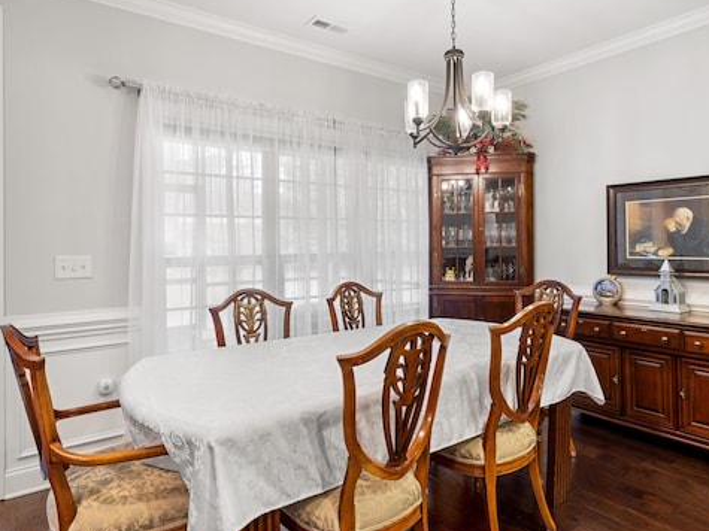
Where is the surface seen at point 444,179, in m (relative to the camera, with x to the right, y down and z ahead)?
(0.80, -0.77, 4.33)

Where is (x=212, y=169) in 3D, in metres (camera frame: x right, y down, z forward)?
(-0.94, -0.65, 3.29)

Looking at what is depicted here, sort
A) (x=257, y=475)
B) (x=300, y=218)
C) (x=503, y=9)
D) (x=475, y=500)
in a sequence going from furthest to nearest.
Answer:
1. (x=300, y=218)
2. (x=503, y=9)
3. (x=475, y=500)
4. (x=257, y=475)

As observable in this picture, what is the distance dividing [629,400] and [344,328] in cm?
195

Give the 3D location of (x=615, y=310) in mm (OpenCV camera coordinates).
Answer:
(1839, 318, 3400)

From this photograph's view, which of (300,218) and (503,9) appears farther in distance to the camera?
(300,218)

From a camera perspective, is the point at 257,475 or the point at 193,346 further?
the point at 193,346

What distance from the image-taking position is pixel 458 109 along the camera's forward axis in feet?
8.33

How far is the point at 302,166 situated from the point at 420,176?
123 cm

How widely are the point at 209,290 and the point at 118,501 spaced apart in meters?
1.83

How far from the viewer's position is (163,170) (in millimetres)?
3099

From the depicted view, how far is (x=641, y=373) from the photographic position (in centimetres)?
315

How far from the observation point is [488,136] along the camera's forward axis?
283cm

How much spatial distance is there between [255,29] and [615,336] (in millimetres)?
3268

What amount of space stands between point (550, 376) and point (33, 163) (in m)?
2.96

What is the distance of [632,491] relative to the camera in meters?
2.58

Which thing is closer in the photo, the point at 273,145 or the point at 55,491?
the point at 55,491

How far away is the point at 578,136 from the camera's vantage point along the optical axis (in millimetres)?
3958

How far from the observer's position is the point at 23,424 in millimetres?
2786

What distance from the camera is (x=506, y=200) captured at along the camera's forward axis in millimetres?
4224

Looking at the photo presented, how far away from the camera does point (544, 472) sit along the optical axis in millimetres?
2779

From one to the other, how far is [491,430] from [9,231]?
105 inches

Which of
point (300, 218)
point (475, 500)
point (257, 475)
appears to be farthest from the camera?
point (300, 218)
